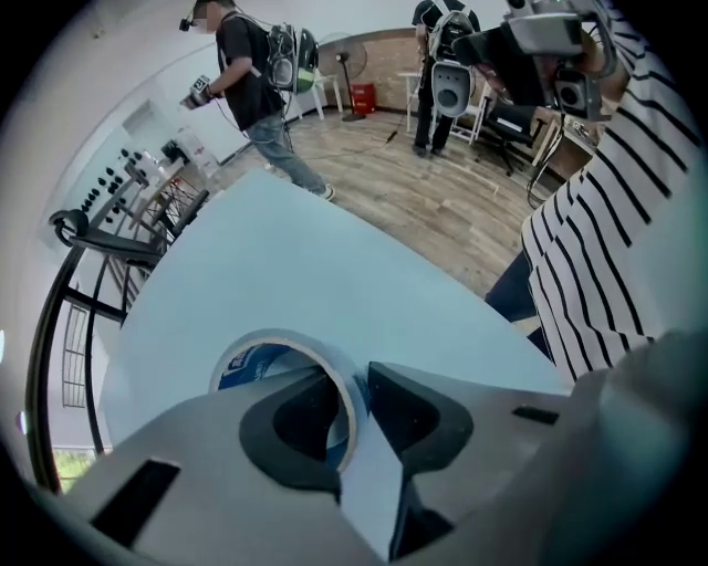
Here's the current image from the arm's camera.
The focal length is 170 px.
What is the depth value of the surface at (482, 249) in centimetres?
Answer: 95.1 cm
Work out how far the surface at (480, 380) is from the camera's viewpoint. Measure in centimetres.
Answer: 9.6 cm
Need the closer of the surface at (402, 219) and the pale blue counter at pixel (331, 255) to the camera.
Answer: the pale blue counter at pixel (331, 255)
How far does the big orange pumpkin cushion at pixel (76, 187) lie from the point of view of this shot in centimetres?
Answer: can't see any big orange pumpkin cushion
